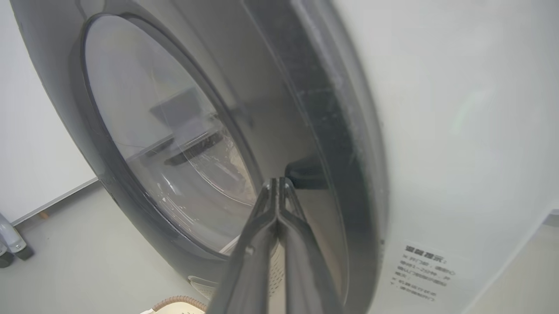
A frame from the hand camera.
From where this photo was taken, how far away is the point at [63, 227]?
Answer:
The depth is 33.8 in.
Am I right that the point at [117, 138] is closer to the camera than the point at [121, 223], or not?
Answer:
Yes
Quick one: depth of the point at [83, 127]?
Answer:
11.4 in, roughly.
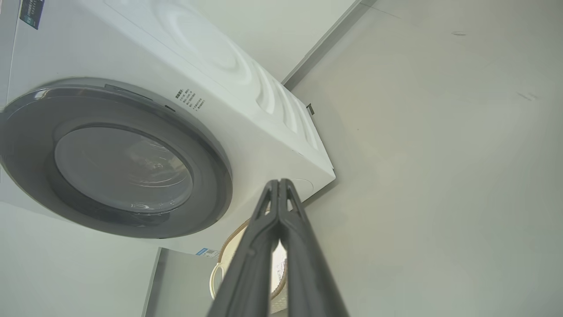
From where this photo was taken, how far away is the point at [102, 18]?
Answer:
The depth is 11.7 in.
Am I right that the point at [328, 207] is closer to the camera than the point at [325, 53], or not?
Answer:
Yes
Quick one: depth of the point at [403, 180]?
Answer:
19.5 in, roughly.
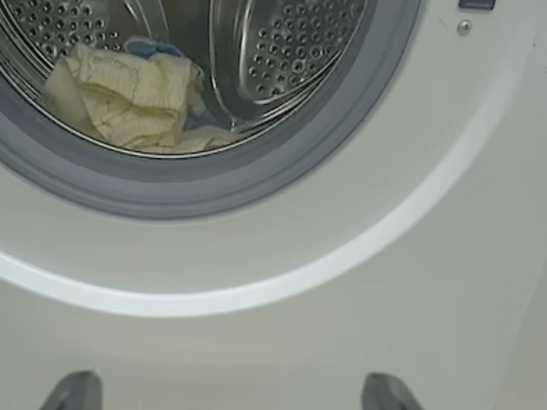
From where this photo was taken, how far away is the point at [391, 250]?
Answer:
The depth is 19.5 in.
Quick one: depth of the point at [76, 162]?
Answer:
19.1 in, roughly.
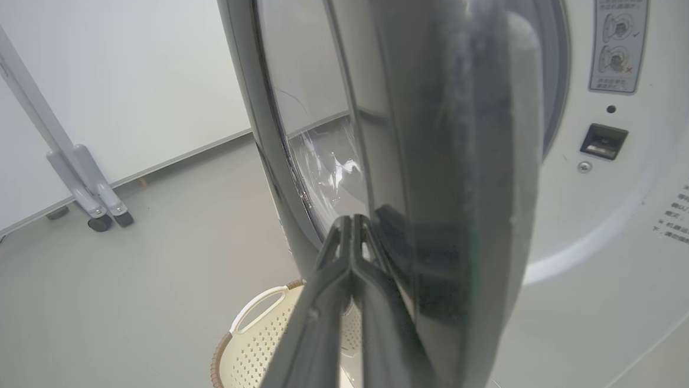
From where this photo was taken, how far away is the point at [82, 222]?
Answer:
The depth is 38.7 in.
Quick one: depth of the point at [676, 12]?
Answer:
5.3 in, roughly.
